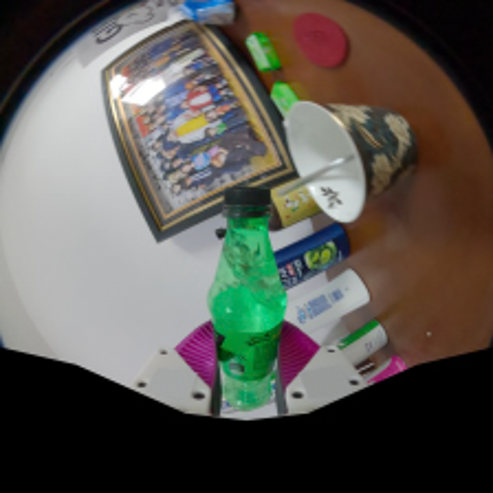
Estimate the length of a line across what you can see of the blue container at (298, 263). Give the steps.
Physical span ~ 6.6 cm
Opposite edges: (304, 237), (321, 271)
Span in pixels = sqrt((321 - 304)**2 + (271 - 237)**2) = 38 px
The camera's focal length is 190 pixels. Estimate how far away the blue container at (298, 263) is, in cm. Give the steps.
Distance = focal length * physical span / span in pixels = 190 * 6.6 / 38 = 33.0 cm
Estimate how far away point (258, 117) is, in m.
0.315
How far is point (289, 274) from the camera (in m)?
0.314
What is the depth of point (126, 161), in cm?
33.7
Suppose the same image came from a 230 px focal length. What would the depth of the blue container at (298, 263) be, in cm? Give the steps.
Distance = focal length * physical span / span in pixels = 230 * 6.6 / 38 = 39.9 cm
